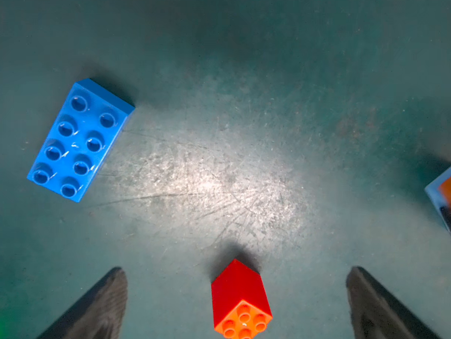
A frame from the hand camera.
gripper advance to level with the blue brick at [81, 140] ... 67 millimeters
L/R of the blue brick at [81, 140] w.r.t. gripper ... Left
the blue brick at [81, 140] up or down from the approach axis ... Up
